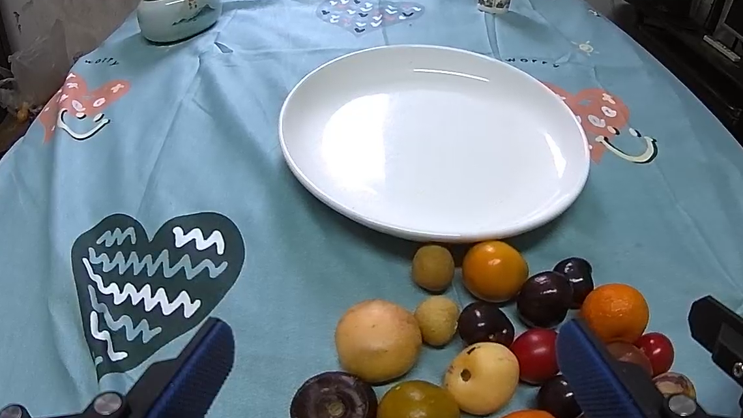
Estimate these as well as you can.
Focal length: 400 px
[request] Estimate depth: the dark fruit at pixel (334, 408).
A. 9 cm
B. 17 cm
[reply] B
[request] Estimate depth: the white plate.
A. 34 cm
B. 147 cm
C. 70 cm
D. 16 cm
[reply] A
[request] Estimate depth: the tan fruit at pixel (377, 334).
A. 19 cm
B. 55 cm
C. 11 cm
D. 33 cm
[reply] A
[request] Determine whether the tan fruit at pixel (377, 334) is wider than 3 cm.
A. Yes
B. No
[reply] A
